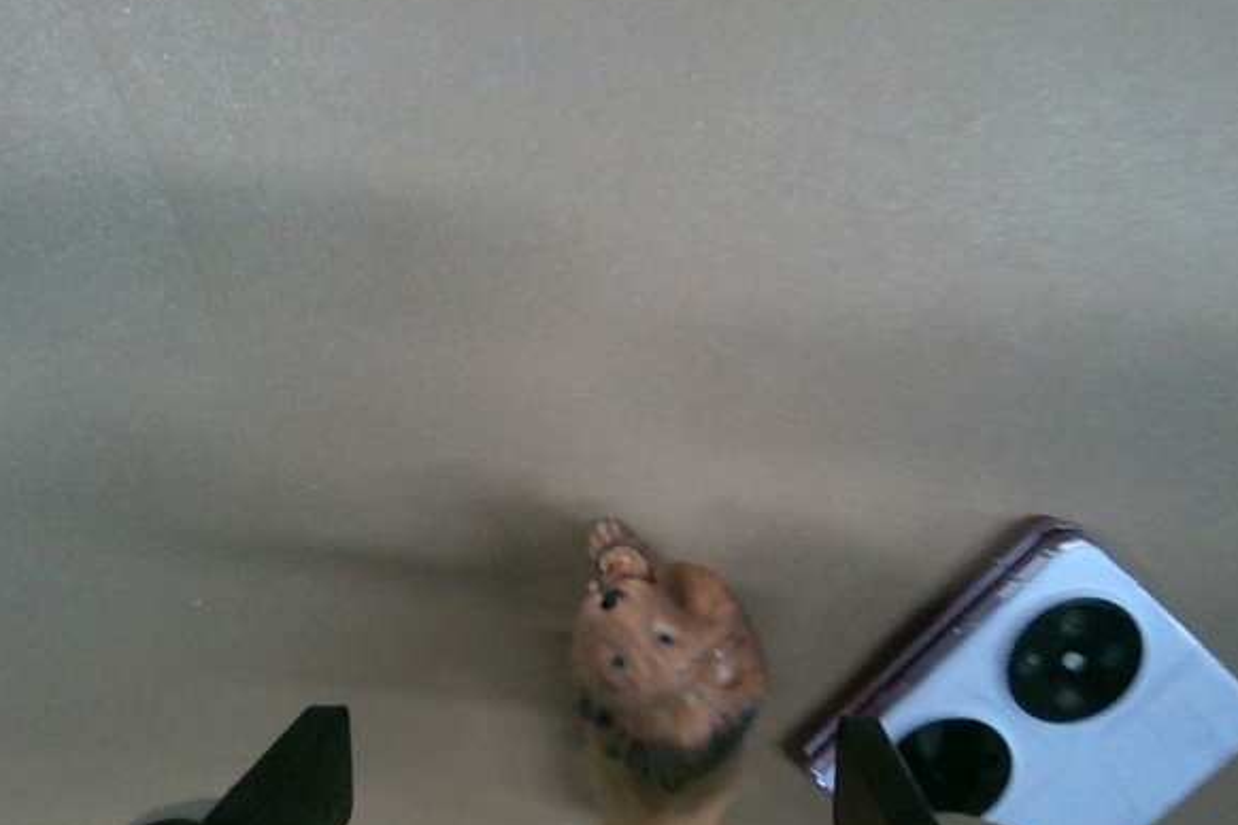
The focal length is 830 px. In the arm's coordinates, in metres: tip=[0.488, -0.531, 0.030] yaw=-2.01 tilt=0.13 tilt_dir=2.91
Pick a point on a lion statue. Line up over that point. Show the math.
Lion statue: at (662, 726)
Where the gripper would land: (595, 765)
Error right in the picture ≈ 0.014 m
Error up in the picture ≈ 0.013 m
Picture right, in the arm's axes = (cos(yaw), sin(yaw)) = (cos(-2.01), sin(-2.01)) = (-0.425, -0.905)
Picture up, in the arm's axes = (-sin(yaw), cos(yaw)) = (0.905, -0.425)
Move = error right * picture right + error up * picture up = 0.014 * (-0.425, -0.905) + 0.013 * (0.905, -0.425) = (0.006, -0.018) m
New position = tip + move = (0.488, -0.531) + (0.006, -0.018) = (0.494, -0.549) m
Distance to move = sqrt(0.006^2 + (-0.018)^2) = 0.019 m
Lined up before the move (within 0.02 m)? 0.019 < 0.02, so yes
